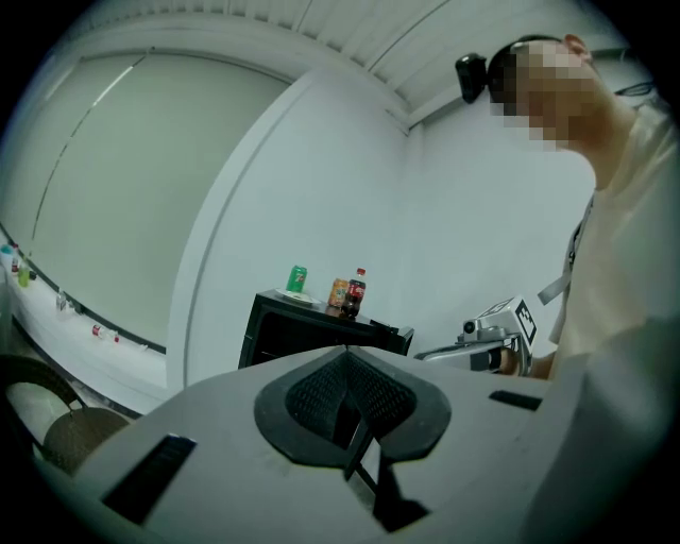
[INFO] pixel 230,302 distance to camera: 60.2cm
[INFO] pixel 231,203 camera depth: 60.2cm
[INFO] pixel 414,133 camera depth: 108.5cm
